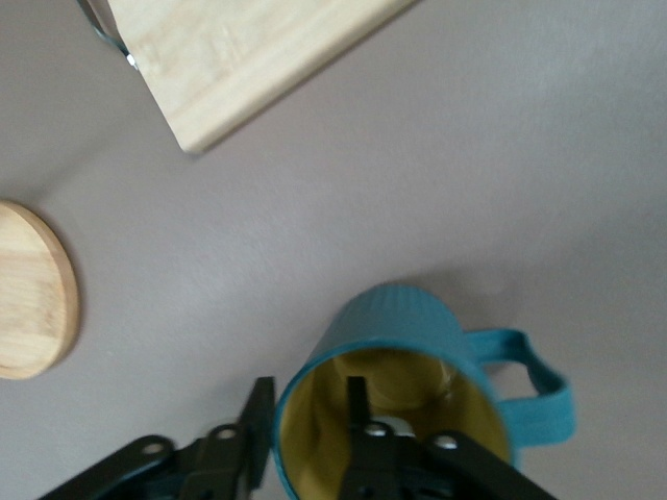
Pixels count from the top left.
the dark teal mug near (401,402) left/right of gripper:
right
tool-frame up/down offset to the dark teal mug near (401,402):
0.03 m down
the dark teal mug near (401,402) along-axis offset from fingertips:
0.06 m
